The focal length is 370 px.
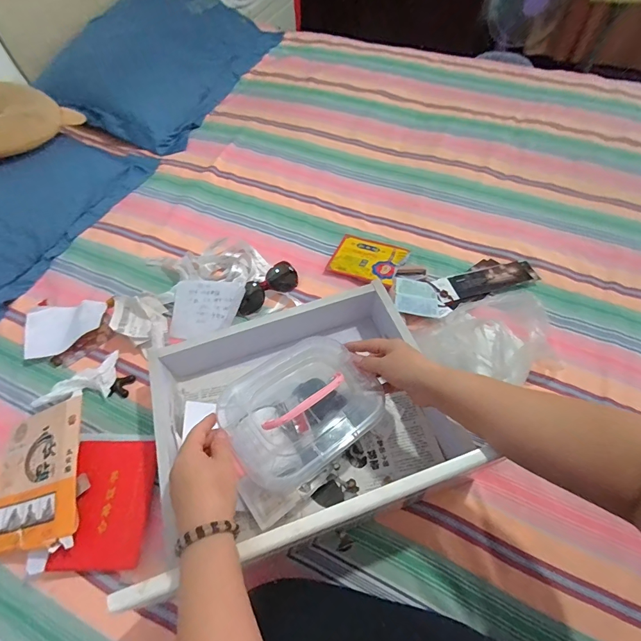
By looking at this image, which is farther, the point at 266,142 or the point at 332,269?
the point at 266,142

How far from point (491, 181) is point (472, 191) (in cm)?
5.6

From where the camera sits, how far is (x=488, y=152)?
930 mm

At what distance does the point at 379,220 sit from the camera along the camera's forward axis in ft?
2.628

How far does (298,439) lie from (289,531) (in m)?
0.146

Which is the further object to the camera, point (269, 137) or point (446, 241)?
point (269, 137)

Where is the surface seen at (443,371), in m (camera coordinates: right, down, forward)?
(0.141, 0.058, 0.418)

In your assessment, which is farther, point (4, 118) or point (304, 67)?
point (304, 67)

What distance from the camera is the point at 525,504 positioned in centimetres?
50.1

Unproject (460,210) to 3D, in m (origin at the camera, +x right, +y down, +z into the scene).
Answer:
(0.311, -0.244, 0.812)

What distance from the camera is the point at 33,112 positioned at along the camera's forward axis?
0.812 metres

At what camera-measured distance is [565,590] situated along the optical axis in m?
0.455

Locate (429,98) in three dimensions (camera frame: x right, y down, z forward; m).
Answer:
(0.325, -0.665, 1.095)

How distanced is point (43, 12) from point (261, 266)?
3.368ft

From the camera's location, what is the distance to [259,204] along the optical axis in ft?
2.720

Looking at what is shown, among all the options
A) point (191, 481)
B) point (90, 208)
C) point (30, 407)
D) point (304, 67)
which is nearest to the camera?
point (191, 481)

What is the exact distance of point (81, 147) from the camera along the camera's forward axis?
87.5 cm

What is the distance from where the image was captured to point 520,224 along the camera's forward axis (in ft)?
2.519

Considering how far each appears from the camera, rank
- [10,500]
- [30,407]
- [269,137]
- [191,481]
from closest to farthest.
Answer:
[191,481] → [10,500] → [30,407] → [269,137]

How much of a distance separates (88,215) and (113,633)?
78.8 centimetres

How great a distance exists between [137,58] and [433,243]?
3.249 feet

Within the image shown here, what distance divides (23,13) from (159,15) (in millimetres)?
349

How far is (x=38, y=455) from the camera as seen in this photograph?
0.505m
